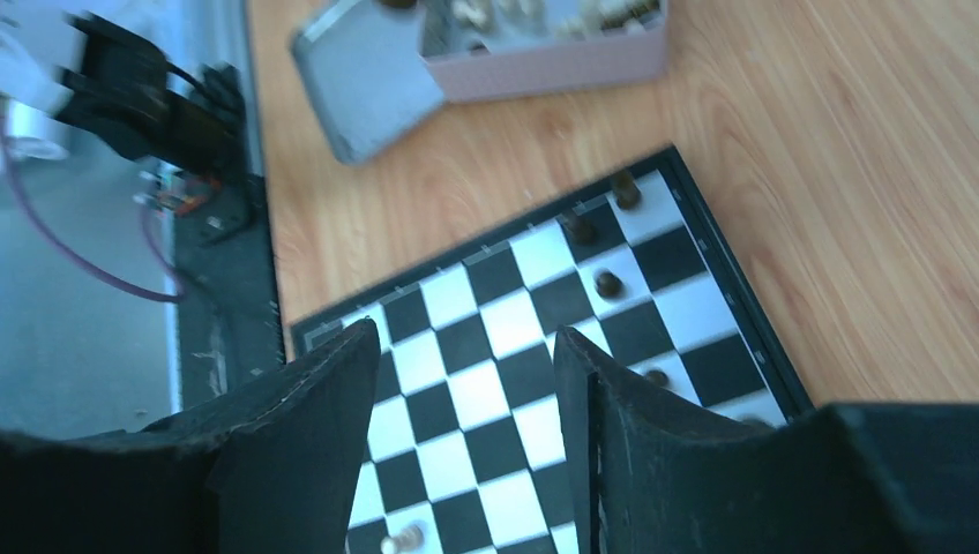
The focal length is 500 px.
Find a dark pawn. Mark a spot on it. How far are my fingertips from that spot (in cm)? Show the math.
Where the fingertips would meet: pixel (464, 334), depth ≈ 14.9 cm
Dark pawn: pixel (627, 193), depth ≈ 30.4 cm
Forward = object depth - fingertip depth = 30.4 - 14.9 = 15.5 cm
Right of the fingertips ≈ 9.4 cm
Down from the fingertips ≈ -6.8 cm
Distance = sqrt(forward^2 + right^2 + down^2) = sqrt(15.5^2 + 9.4^2 + (-6.8)^2) = 19.4 cm
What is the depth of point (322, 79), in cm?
47.9
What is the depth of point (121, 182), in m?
0.563
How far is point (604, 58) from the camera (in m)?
0.335
